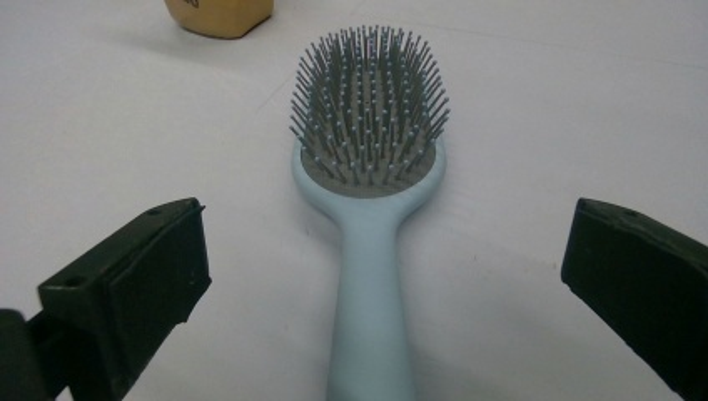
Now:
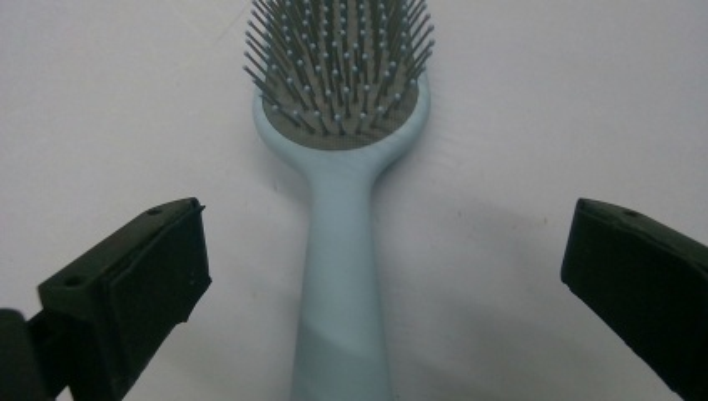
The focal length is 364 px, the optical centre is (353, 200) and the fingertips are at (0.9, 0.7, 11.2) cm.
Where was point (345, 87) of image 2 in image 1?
[376, 143]
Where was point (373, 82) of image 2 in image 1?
[397, 142]
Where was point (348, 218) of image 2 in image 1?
[377, 254]
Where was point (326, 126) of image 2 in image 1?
[357, 176]
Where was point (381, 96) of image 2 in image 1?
[404, 153]
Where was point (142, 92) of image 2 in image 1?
[191, 149]
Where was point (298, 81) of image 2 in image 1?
[334, 139]
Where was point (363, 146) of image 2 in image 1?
[389, 194]
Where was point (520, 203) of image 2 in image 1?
[530, 249]
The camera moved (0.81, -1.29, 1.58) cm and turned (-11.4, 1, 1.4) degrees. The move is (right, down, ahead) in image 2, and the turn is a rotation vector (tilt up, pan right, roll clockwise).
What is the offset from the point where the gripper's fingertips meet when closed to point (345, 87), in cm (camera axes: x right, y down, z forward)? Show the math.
Match in image 1: (376, 143)
Lens distortion: small
With the camera's turn undone = (376, 143) rotated by (11.4, -1, -1.4) degrees = (368, 65)
Shift in x = 368 - 345 = 23 px
Pixels from centre = 368 - 353 = 15 px
Depth = (focal length × move right - pixels from centre × move ahead) / shift = (364 × 0.81 - 15 × 1.58) / 23 = (294.84 - 23.7) / 23 = 271.14 / 23 = 11.8 cm
Right of the camera = (x - centre x) × depth / focal length = (345 - 353) × 11.8 / 364 = -0.3 cm
Down from the camera = (y - centre y) × depth / focal length = (87 - 200) × 11.8 / 364 = -3.7 cm
From the fingertips = (right, down, depth) - fingertips = (-0.3, -3.7, 11.8) - (0.9, 0.7, 11.2) = (-1.2, -4.4, 0.6) cm
Would closing now pinch that exact spot? no
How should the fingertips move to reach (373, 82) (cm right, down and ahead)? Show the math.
Match in image 1: (397, 142)
Lens distortion: small
With the camera's turn undone = (397, 142) rotated by (11.4, -1, -1.4) degrees = (390, 63)
Shift in y = 63 - 82 = -19 px
Pixels from centre = 63 - 200 = -137 px
Depth = (focal length × move down - pixels from centre × move ahead) / shift = (364 × (-1.29) - (-137) × 1.58) / (-19) = (-469.56 - (-216.46)) / (-19) = -253.1 / (-19) = 13.3 cm
Right of the camera = (x - centre x) × depth / focal length = (373 - 353) × 13.3 / 364 = 0.7 cm
Down from the camera = (y - centre y) × depth / focal length = (82 - 200) × 13.3 / 364 = -4.3 cm
From the fingertips = (right, down, depth) - fingertips = (0.7, -4.3, 13.3) - (0.9, 0.7, 11.2) = (-0.2, -5.0, 2.1) cm
Would closing now pinch that exact spot? no
